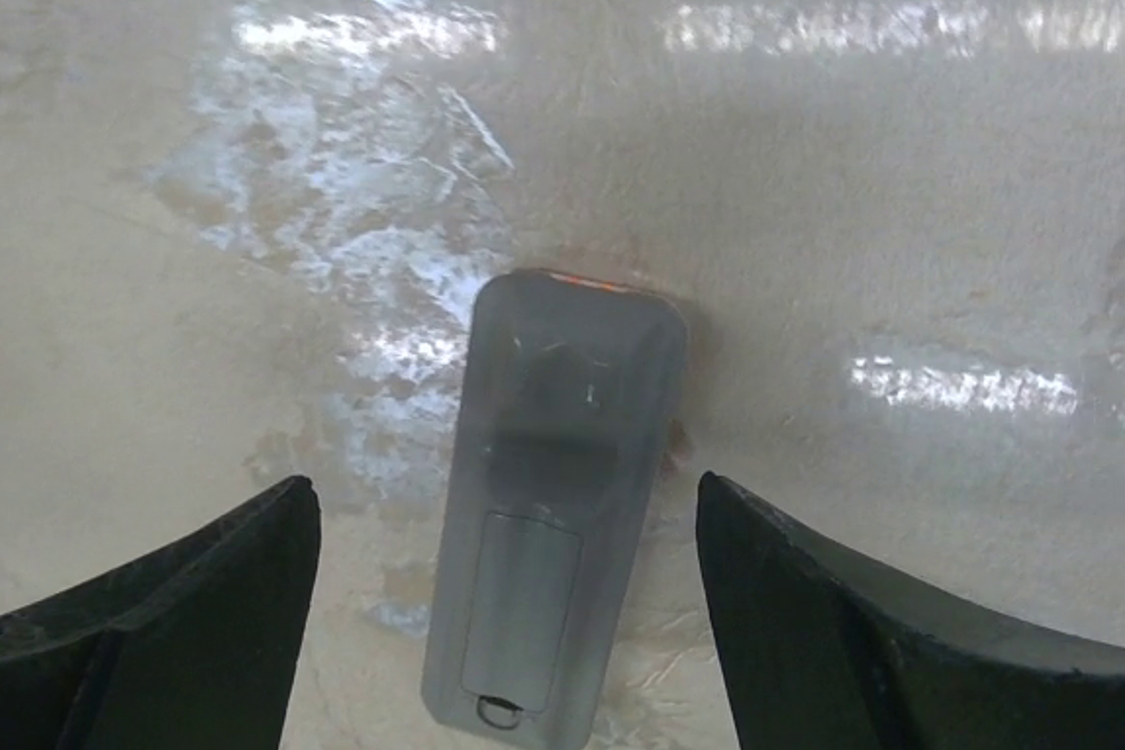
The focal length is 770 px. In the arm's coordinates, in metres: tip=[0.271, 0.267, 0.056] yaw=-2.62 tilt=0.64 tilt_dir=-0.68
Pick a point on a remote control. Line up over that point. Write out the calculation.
Remote control: pixel (547, 508)
Spot straight below the gripper: (540, 444)
Offset right in the image: about 0.001 m
Offset up in the image: about -0.016 m
Image right, in the arm's axes = (cos(yaw), sin(yaw)) = (cos(-2.62), sin(-2.62)) = (-0.867, -0.498)
Image up, in the arm's axes = (-sin(yaw), cos(yaw)) = (0.498, -0.867)
Move = offset right * image right + offset up * image up = 0.001 * (-0.867, -0.498) + (-0.016) * (0.498, -0.867) = (-0.009, 0.013) m
Goal = tip + move = (0.271, 0.267) + (-0.009, 0.013) = (0.262, 0.280) m
Distance to move = sqrt((-0.009)^2 + 0.013^2) = 0.016 m
Lined up before moving (within 0.02 m)? 0.016 < 0.02, so yes
